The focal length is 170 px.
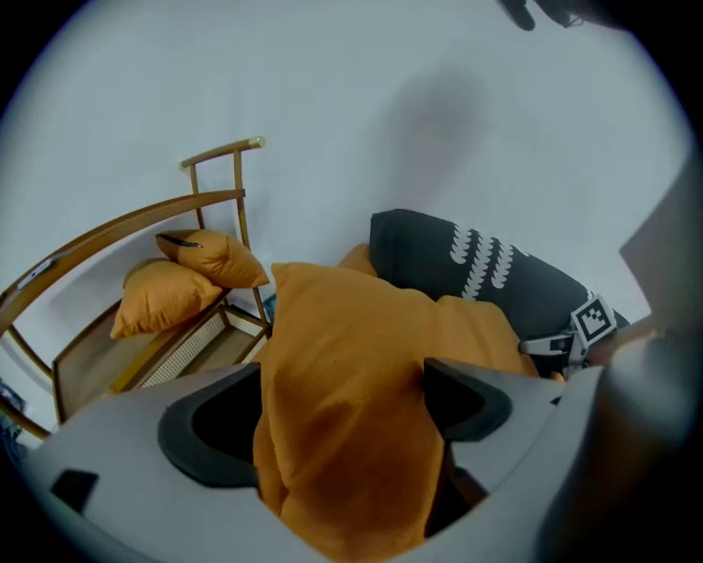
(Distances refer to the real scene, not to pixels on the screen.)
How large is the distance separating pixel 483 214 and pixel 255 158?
0.632 metres

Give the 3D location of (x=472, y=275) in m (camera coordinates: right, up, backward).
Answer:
(0.268, 0.016, -0.306)

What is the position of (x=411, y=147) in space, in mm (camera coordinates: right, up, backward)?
(139, 294, -289)

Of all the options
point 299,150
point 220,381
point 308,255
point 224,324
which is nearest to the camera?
point 220,381

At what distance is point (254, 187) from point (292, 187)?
139mm

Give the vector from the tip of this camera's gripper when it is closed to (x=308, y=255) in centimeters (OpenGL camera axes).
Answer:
(-13.0, 13.9, -39.4)

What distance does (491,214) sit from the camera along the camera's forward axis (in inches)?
11.68

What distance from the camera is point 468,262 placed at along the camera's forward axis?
306 millimetres

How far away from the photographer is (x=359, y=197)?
377mm

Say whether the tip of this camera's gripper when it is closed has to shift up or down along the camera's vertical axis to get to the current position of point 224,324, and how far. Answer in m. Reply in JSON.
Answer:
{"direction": "down", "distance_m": 0.142}

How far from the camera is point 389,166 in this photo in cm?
32.4

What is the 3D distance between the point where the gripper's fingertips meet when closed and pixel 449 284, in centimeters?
30.4

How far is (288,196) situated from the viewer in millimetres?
426

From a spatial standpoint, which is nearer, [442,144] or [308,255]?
[442,144]

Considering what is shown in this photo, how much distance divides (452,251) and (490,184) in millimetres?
185

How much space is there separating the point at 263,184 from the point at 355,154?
28.3 cm

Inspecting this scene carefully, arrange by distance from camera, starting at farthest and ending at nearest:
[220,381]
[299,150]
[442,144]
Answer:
[299,150]
[442,144]
[220,381]

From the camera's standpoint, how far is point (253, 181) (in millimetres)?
423

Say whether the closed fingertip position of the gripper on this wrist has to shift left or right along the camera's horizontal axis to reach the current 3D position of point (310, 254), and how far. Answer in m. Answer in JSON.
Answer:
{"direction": "left", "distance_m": 0.122}

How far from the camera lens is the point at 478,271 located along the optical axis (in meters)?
0.302

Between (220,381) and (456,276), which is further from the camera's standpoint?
(456,276)

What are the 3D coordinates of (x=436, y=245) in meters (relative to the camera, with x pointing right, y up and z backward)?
(0.189, 0.079, -0.322)

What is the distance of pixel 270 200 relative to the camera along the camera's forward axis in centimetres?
44.3

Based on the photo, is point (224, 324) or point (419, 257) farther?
point (224, 324)

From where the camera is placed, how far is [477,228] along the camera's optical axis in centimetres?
32.4

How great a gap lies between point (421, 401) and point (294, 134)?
565 mm

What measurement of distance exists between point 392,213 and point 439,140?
19.8 cm
